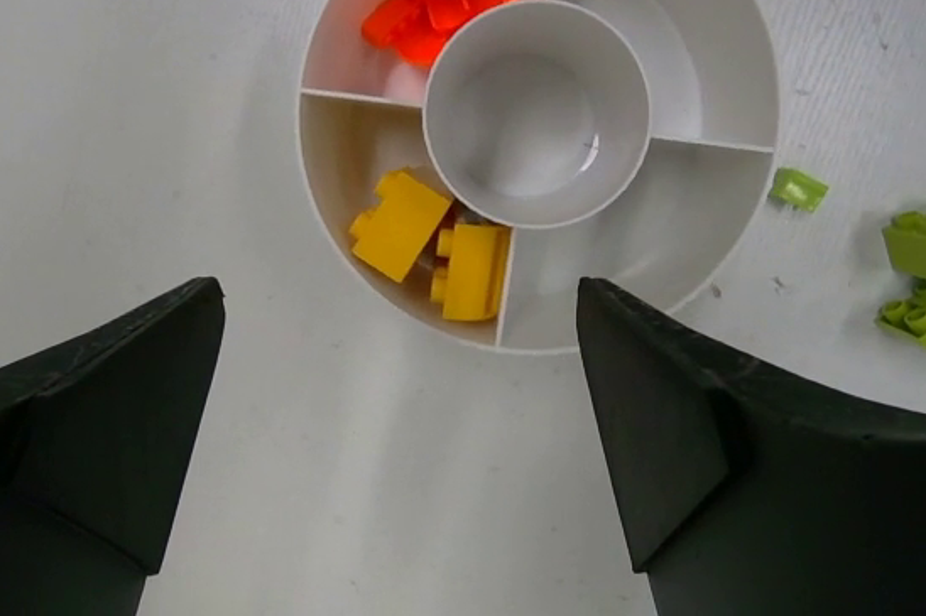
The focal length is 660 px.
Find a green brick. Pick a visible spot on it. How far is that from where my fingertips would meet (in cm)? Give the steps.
Where the fingertips would meet: at (394, 292), depth ≈ 14.9 cm
Green brick: at (920, 240), depth ≈ 25.8 cm
Forward = object depth − fingertip depth = 25.8 − 14.9 = 10.9 cm
Right of the fingertips ≈ 20.3 cm
Down from the fingertips ≈ -0.8 cm
Total distance = √(forward² + right² + down²) = √(10.9² + 20.3² + (-0.8)²) = 23.1 cm
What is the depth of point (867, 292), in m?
0.286
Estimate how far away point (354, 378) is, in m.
0.314
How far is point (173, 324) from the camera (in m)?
0.122
